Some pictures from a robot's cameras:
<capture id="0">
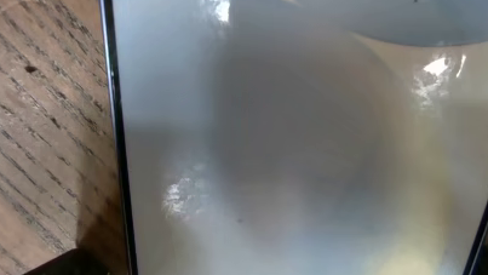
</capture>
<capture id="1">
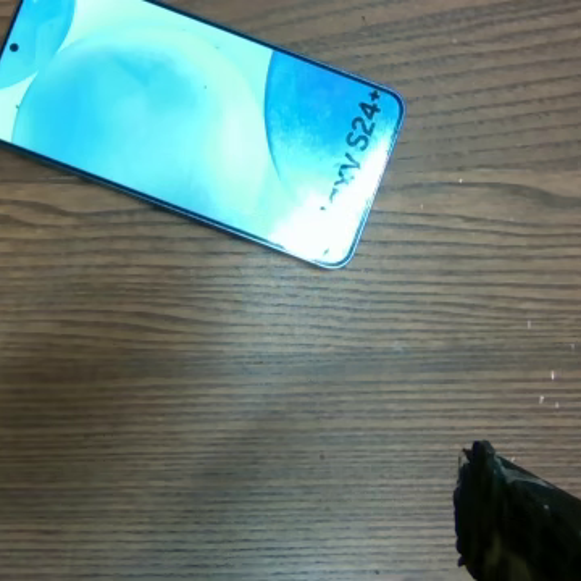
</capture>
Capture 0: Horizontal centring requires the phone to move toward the left.
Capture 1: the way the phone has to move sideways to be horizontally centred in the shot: right.
